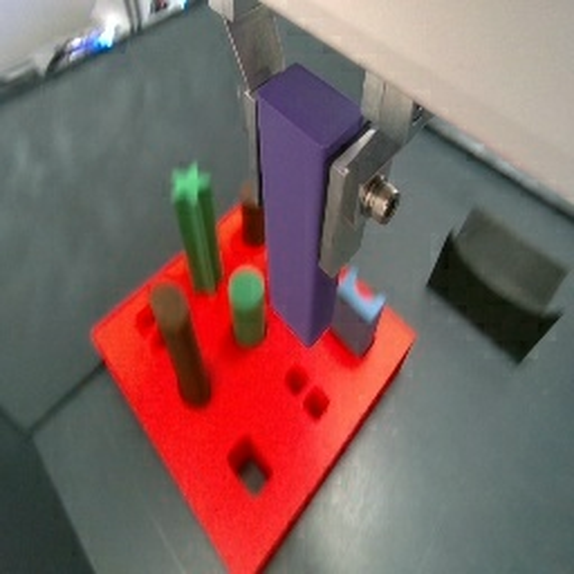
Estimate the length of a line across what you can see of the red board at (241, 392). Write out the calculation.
True span ≈ 24.3 cm
Opposite edges: (117, 308), (336, 456)
Span in pixels = √((336 - 117)² + (456 - 308)²) = 264 px
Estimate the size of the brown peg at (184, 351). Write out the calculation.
True span ≈ 10.1 cm
Opposite edges: (163, 286), (202, 405)
Span in pixels = √((202 - 163)² + (405 - 286)²) = 125 px
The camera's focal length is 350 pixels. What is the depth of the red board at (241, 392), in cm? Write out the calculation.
Distance = focal length × true span / span in pixels = 350 × 24.3 / 264 = 32.2 cm
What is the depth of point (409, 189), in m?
0.53
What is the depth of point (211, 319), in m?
0.36
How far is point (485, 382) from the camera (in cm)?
38.4
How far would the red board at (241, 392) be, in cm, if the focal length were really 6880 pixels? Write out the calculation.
Distance = focal length × true span / span in pixels = 6880 × 24.3 / 264 = 633.3 cm
